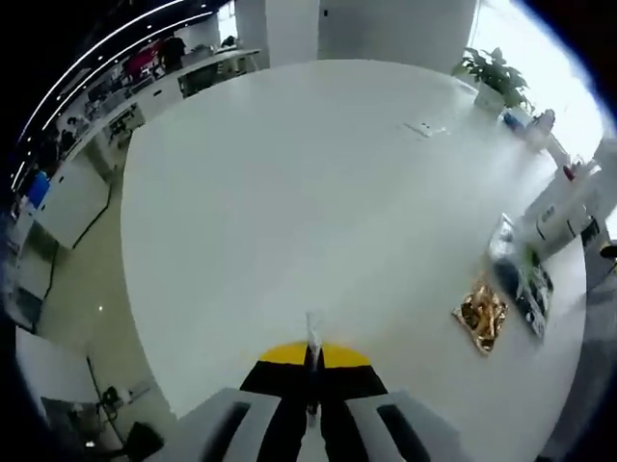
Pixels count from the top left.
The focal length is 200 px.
[request] The point at (229, 219) and the point at (344, 302): which is further from the camera?
[reply] the point at (229, 219)
[request] What's the camera depth reading for the point at (425, 297)?
[reply] 14.2 cm
[request] Is the point at (369, 280) nearer to the camera than the point at (210, 194), or the other way round?
[reply] the point at (369, 280)
